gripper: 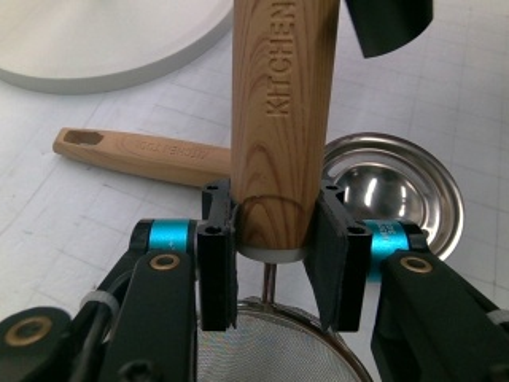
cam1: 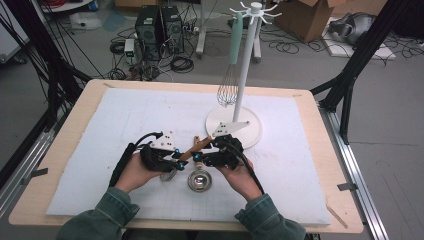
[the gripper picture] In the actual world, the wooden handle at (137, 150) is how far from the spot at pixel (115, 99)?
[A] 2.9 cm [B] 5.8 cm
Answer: B
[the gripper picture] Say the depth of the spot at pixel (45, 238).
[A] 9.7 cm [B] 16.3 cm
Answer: B
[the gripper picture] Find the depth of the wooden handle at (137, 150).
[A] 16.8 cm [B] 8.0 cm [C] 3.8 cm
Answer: A
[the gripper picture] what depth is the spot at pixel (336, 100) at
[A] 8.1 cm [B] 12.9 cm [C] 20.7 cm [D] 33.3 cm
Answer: C
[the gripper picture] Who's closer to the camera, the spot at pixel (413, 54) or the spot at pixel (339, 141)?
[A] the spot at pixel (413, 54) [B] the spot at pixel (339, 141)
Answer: B
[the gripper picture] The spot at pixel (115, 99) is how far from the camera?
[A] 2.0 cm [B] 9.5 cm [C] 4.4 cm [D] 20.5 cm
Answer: D
